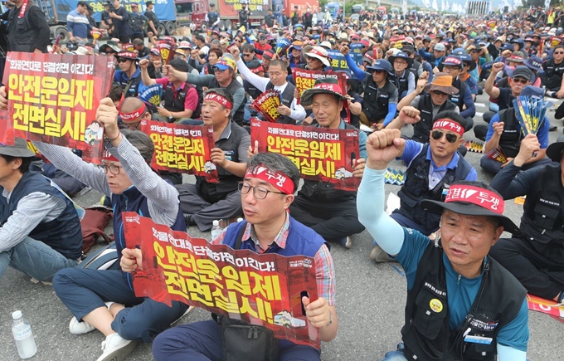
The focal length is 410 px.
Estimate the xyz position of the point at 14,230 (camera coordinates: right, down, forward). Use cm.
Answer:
(-205, 38, 313)

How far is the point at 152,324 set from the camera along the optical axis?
2877 millimetres

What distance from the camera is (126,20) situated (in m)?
15.0

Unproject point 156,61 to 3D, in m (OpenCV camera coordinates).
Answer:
(-2.62, -2.47, 8.51)

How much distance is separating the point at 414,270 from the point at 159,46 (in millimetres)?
8004

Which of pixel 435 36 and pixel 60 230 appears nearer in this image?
pixel 60 230

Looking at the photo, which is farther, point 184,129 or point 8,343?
point 184,129

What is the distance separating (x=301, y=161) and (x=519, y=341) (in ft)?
8.51

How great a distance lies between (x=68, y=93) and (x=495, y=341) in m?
2.95

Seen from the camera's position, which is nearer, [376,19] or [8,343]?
[8,343]

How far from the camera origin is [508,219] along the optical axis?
201cm

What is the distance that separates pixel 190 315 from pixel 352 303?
54.3 inches

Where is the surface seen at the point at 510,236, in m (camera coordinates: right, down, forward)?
(2.55, 0.63, 4.56)

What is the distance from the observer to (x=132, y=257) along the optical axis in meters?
2.58

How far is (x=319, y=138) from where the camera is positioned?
4102 mm

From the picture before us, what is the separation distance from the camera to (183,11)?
88.1 feet

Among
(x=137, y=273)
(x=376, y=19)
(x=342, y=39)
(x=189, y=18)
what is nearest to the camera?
(x=137, y=273)

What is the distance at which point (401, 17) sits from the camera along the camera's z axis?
5441cm

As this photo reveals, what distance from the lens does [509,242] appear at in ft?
11.9

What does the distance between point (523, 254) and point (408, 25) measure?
3055cm

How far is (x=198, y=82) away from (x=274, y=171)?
5508 mm

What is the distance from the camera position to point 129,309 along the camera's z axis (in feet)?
9.68

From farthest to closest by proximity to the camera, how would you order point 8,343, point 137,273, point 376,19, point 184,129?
point 376,19
point 184,129
point 8,343
point 137,273
